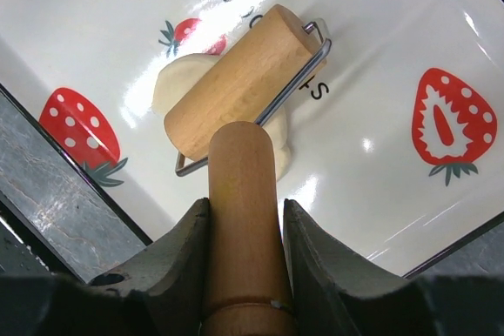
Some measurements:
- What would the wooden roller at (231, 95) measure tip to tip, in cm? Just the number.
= 9.5
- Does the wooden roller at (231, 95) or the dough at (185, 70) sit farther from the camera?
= dough
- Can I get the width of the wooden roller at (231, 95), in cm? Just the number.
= 3.3
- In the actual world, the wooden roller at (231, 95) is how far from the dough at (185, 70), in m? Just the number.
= 0.066
